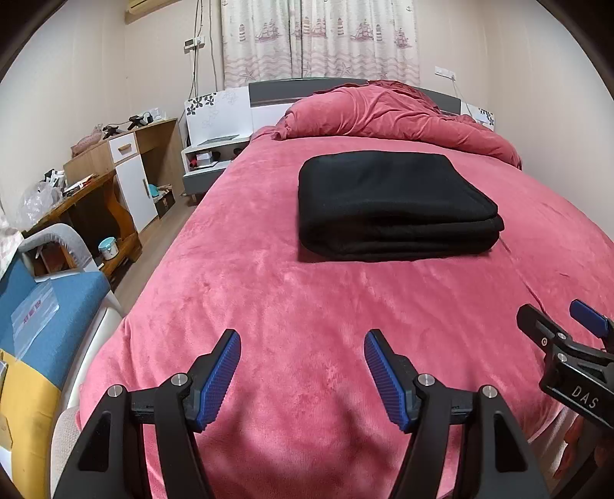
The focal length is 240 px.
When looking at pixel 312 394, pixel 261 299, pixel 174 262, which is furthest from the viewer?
pixel 174 262

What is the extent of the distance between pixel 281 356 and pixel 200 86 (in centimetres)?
219.7

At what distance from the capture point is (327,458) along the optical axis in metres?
0.12

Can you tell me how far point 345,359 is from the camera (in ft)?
0.61

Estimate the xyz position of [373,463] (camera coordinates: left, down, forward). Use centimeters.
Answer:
(-4.9, 13.4, 11.5)

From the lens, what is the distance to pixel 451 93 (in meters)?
1.41

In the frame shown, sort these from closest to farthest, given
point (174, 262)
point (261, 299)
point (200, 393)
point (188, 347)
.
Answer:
point (200, 393) → point (188, 347) → point (261, 299) → point (174, 262)

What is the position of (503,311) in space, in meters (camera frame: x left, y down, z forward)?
(-0.242, 0.052, 0.204)

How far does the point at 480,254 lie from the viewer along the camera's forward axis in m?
0.28

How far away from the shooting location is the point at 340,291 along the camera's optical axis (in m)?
0.25

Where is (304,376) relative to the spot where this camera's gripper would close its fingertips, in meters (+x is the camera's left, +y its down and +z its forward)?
(-0.002, 0.052, 0.044)

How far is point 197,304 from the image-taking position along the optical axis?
0.24 meters

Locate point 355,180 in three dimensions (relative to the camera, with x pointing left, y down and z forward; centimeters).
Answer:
(-7.3, -11.9, 30.1)

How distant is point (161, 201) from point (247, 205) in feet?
5.11

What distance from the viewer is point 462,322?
0.669 feet

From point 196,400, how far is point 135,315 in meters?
0.24

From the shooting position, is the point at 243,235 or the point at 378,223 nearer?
the point at 378,223

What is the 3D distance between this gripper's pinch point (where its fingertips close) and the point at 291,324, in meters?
0.09

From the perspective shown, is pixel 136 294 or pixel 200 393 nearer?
pixel 200 393

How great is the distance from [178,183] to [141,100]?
0.96m

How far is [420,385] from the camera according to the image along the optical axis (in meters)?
0.07

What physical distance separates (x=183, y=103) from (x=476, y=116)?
2734mm

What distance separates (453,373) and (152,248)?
5.014ft

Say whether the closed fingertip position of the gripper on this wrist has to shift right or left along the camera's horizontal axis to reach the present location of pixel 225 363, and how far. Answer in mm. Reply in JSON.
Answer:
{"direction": "left", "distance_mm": 32}

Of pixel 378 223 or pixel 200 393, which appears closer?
pixel 200 393

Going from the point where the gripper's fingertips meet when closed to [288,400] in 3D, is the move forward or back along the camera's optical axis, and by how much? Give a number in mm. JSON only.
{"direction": "forward", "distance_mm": 29}

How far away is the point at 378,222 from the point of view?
0.832 feet
